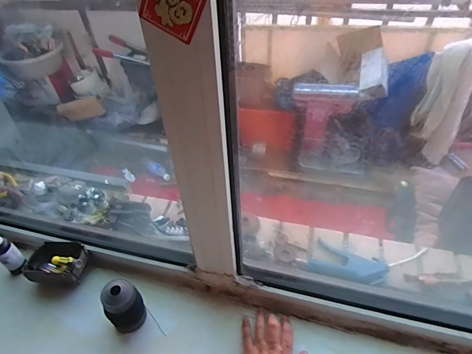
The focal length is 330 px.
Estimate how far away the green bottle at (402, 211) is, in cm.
107.4
